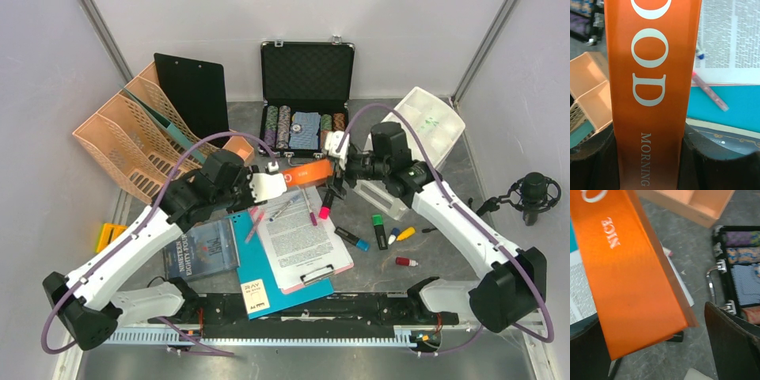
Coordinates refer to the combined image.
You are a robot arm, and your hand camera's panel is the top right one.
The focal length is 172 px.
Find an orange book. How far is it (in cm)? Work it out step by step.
Position in the image: (651, 79)
Opposite edges: (611, 95), (688, 95)
Size in the image = 688 - 611 = 77 px
True size: about 3.8 cm
Distance = focal length * true size / size in the image = 172 * 3.8 / 77 = 8.5 cm
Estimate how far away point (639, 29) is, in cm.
7.2
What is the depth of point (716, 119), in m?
0.305
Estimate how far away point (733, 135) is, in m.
0.280
